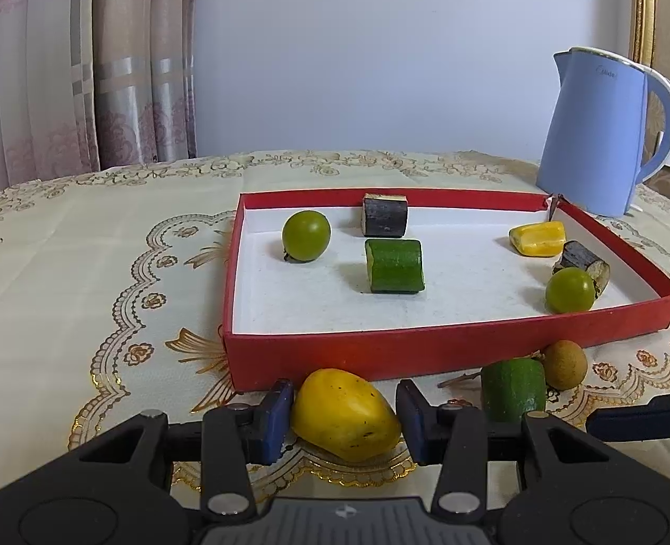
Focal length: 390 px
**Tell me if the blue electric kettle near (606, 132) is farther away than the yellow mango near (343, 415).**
yep

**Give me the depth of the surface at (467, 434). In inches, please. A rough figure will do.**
approx. 3 inches

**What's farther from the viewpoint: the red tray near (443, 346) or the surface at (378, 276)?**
the surface at (378, 276)

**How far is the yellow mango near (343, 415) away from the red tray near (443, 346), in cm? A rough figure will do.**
approx. 7 centimetres

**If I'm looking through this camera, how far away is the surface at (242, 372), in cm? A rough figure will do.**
approx. 17 centimetres

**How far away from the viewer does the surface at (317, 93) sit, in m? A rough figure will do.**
approx. 1.08 metres

